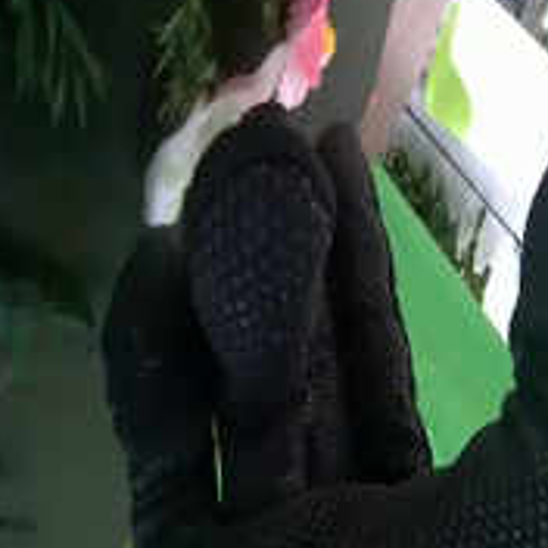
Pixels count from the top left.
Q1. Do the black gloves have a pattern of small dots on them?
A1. Yes, the black gloves are covered in small pale dots.

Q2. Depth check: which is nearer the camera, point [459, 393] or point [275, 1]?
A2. point [275, 1]

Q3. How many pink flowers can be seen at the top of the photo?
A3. One pink flower

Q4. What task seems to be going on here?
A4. Someone wearing gloves seems to be handling or arranging artificial flowers and greenery.

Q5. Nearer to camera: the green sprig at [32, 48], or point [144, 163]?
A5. the green sprig at [32, 48]

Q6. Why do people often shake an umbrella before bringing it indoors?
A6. They shake it to get rid of rainwater so it doesn't drip on the floor.

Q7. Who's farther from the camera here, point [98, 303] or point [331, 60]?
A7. point [331, 60]

